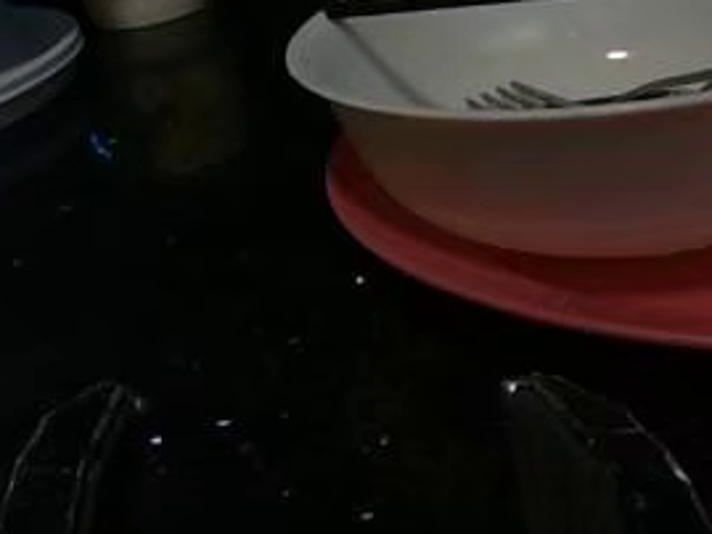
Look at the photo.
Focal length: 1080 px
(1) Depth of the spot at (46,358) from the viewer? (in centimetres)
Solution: Close to 26.3 centimetres.
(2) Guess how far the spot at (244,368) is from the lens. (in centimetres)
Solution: It's about 24.4 centimetres away.
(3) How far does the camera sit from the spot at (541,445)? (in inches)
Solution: 3.9 inches from the camera.
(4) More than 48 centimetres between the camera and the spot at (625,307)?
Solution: No
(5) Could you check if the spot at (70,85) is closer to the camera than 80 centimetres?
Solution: Yes
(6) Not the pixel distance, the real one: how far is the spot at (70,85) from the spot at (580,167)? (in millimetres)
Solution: I'd say 330 millimetres.
